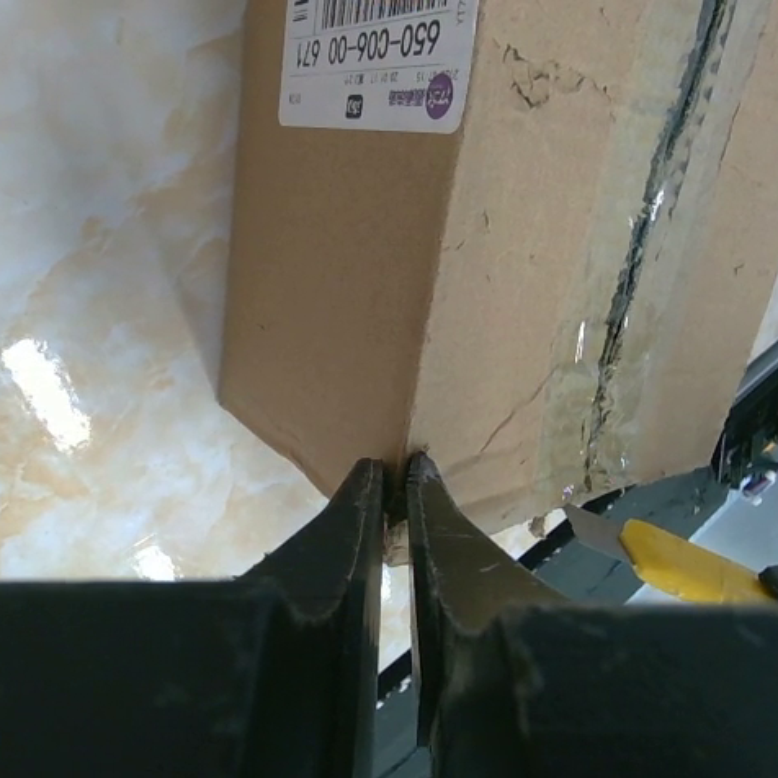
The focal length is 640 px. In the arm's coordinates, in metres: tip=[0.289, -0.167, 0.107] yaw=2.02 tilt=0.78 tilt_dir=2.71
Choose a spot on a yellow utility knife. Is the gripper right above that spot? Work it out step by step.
Yellow utility knife: at (684, 571)
Where the gripper would land: (257, 382)
Gap right in the image: about 0.073 m
Gap up in the image: about -0.041 m
Image right, in the arm's axes = (cos(yaw), sin(yaw)) = (cos(2.02), sin(2.02)) = (-0.434, 0.901)
Image up, in the arm's axes = (-sin(yaw), cos(yaw)) = (-0.901, -0.434)
Move = gap right * image right + gap up * image up = 0.073 * (-0.434, 0.901) + (-0.041) * (-0.901, -0.434) = (0.005, 0.084) m
Goal = tip + move = (0.289, -0.167) + (0.005, 0.084) = (0.294, -0.083) m
Distance to move = sqrt(0.005^2 + 0.084^2) = 0.084 m
Lined up (within 0.02 m)? 0.084 >= 0.02, so no
